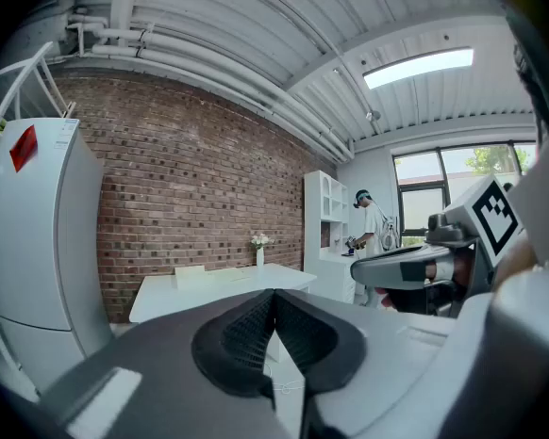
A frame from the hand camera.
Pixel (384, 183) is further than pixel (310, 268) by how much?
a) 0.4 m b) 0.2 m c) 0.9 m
a
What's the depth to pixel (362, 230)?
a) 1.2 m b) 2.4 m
b
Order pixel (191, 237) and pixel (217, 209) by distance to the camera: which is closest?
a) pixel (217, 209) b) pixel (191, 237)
b
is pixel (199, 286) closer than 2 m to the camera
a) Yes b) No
a
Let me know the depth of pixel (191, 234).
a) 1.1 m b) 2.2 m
a
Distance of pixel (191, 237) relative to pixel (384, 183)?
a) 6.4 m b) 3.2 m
b
